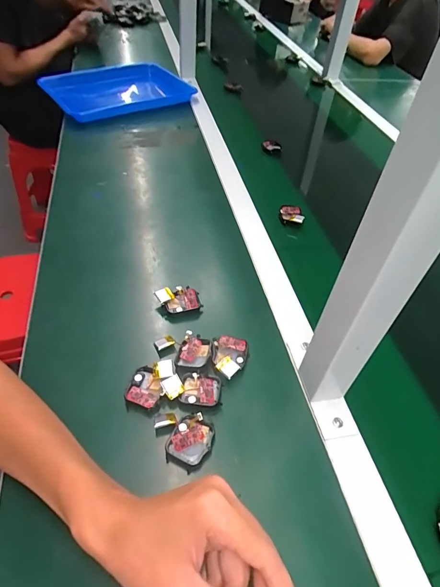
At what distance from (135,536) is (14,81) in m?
1.275

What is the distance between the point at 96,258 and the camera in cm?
52.8

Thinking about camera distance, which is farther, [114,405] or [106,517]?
[114,405]

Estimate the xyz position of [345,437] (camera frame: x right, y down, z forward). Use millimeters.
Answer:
(126, 144, 368)

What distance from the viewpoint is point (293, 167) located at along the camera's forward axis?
1289 mm

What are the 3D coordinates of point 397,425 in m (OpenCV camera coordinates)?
(0.179, 0.133, 0.371)

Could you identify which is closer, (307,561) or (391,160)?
(391,160)

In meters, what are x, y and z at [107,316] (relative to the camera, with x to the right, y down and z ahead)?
(-0.142, 0.029, 0.463)

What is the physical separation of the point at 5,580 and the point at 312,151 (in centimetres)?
129.2

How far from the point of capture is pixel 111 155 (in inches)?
27.77

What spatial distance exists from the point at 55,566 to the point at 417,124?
1.342ft

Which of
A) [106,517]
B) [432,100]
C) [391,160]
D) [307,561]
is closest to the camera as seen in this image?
[432,100]

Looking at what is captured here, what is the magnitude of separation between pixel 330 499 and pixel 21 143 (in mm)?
1446

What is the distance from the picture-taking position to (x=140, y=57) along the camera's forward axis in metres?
1.305

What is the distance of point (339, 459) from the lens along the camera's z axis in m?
0.352

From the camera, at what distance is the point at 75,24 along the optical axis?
0.995 metres

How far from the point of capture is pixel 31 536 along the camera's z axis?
302mm

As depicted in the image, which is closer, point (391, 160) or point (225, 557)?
point (391, 160)

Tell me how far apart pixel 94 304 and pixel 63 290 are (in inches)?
1.91

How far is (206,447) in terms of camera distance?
348 millimetres

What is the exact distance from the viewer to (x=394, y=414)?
1.235 ft

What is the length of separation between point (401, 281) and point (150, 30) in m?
1.421

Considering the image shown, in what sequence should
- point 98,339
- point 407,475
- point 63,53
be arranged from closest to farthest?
point 407,475
point 98,339
point 63,53
